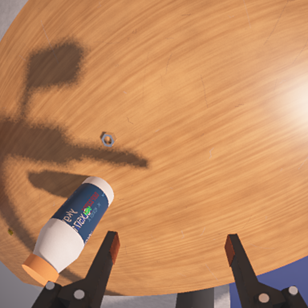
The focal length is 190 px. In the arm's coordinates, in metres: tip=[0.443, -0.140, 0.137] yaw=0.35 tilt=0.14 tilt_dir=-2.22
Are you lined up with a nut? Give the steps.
Nut: at (106, 141)
Going straight down, the gripper lands at: (185, 167)
Error right in the picture ≈ -0.080 m
Error up in the picture ≈ 0.023 m
Picture right, in the arm's axes = (cos(yaw), sin(yaw)) = (cos(0.35), sin(0.35)) = (0.939, 0.343)
Picture up, in the arm's axes = (-sin(yaw), cos(yaw)) = (-0.343, 0.939)
Move = error right * picture right + error up * picture up = -0.080 * (0.939, 0.343) + 0.023 * (-0.343, 0.939) = (-0.083, -0.006) m
Target = tip + move = (0.443, -0.140) + (-0.083, -0.006) = (0.360, -0.146) m
Length of the move = sqrt((-0.083)^2 + (-0.006)^2) = 0.083 m
Lined up (within 0.02 m)? 0.083 >= 0.02, so no
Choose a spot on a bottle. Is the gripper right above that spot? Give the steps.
Bottle: at (69, 230)
Going straight down, the gripper lands at: (185, 167)
Error right in the picture ≈ -0.090 m
Error up in the picture ≈ -0.028 m
Picture right, in the arm's axes = (cos(yaw), sin(yaw)) = (cos(0.35), sin(0.35)) = (0.939, 0.343)
Picture up, in the arm's axes = (-sin(yaw), cos(yaw)) = (-0.343, 0.939)
Move = error right * picture right + error up * picture up = -0.090 * (0.939, 0.343) + (-0.028) * (-0.343, 0.939) = (-0.075, -0.057) m
Target = tip + move = (0.443, -0.140) + (-0.075, -0.057) = (0.368, -0.197) m
Length of the move = sqrt((-0.075)^2 + (-0.057)^2) = 0.094 m
Lined up (within 0.02 m)? 0.094 >= 0.02, so no
